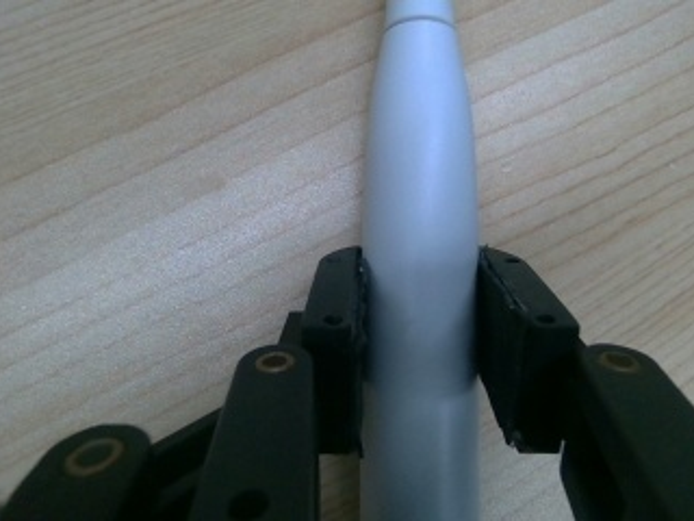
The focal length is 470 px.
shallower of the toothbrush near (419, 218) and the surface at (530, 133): the toothbrush near (419, 218)
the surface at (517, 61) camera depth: 4.6 inches
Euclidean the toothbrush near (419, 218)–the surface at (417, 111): 0.8 inches
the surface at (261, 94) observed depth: 4.4 inches
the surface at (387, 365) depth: 3.3 inches
